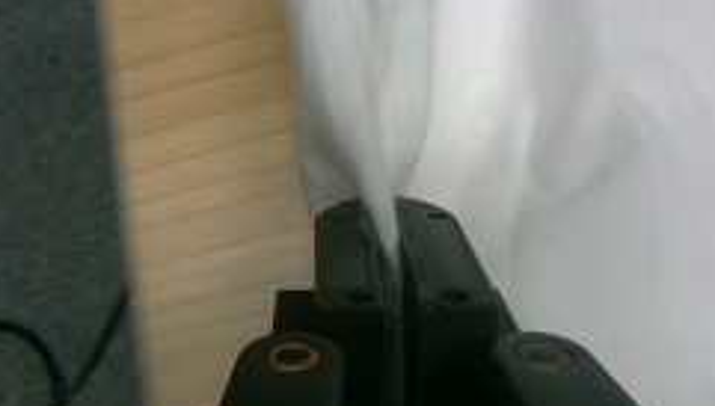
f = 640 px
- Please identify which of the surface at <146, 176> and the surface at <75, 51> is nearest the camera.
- the surface at <146, 176>
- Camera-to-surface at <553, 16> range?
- approximately 6.1 inches
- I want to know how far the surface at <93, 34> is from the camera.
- approximately 37.6 inches
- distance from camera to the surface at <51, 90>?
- approximately 35.9 inches
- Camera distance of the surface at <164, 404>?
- approximately 4.7 inches
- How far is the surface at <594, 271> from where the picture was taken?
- approximately 5.0 inches
